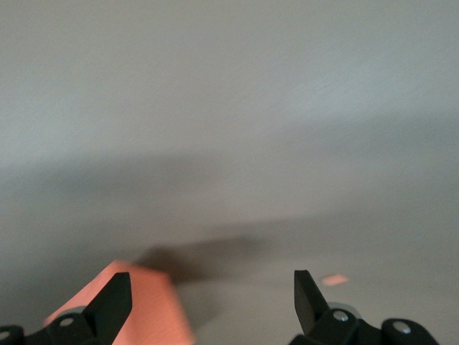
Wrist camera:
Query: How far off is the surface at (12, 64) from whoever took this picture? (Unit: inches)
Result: 8.1 inches
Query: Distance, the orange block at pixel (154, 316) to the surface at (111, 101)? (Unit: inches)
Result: 6.2 inches
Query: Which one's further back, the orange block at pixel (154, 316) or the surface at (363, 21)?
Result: The surface at (363, 21)
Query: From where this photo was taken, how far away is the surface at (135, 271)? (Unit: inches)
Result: 7.8 inches
